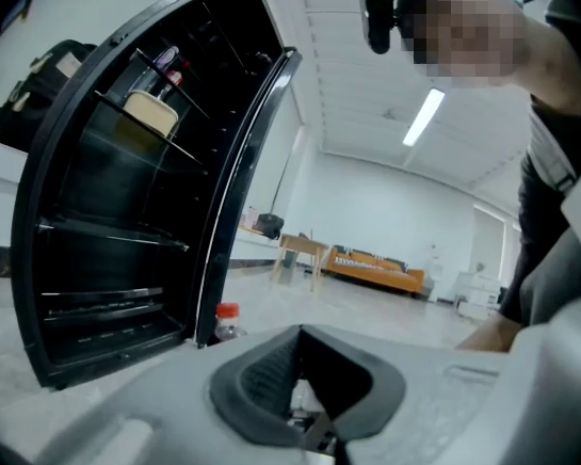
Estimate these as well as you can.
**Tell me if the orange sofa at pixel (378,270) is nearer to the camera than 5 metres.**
Yes.

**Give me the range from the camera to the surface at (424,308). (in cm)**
Looks like 159.6 centimetres.

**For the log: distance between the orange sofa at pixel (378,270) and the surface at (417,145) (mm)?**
Estimated: 2378 millimetres.

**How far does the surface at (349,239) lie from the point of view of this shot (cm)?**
It's about 320.6 centimetres away.

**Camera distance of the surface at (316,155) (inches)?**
It's roughly 133.9 inches from the lens.

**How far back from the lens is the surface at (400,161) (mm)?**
Maybe 3085 millimetres.

